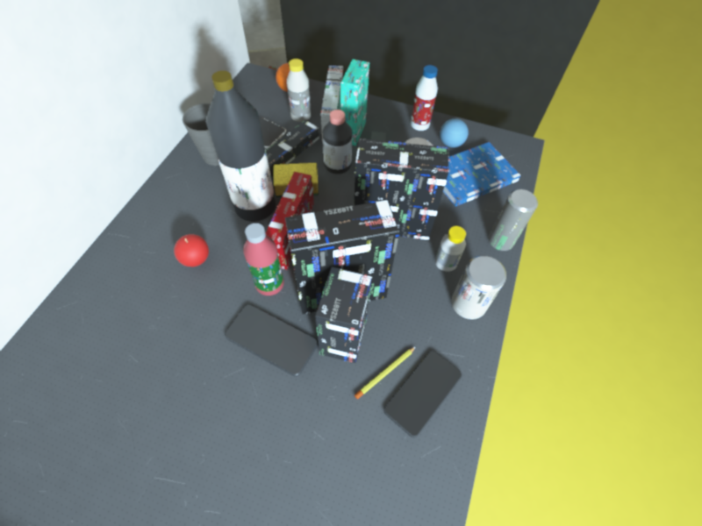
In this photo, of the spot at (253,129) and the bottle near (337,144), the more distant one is the bottle near (337,144).
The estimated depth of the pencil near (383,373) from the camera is 0.734 m.
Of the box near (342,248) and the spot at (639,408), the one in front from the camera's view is the box near (342,248).
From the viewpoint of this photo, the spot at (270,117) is 1.084 m away.
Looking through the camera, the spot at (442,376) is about 0.734 m away.
